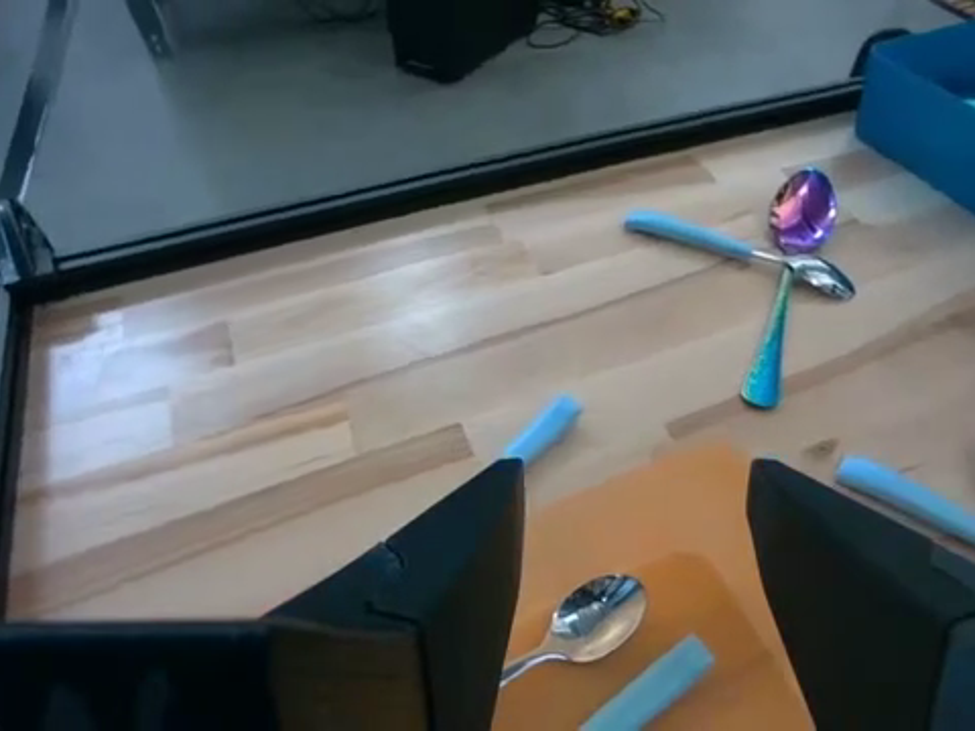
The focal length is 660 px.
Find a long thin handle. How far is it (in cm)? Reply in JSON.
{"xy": [547, 427], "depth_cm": 32.9}
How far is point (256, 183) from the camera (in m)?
1.970
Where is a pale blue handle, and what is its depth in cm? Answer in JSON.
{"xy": [864, 476], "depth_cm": 31.6}
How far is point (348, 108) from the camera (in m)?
2.277
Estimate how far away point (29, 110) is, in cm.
226.8
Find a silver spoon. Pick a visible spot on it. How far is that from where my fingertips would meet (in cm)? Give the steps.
Where the fingertips would meet: at (639, 486), depth ≈ 11.0 cm
Silver spoon: at (598, 616), depth ≈ 26.4 cm
Ahead = object depth − fingertip depth = 26.4 − 11.0 = 15.4 cm
Right of the fingertips ≈ -0.2 cm
Down from the fingertips ≈ 7.9 cm
Straight-line distance = √(ahead² + right² + down²) = √(15.4² + (-0.2)² + 7.9²) = 17.3 cm
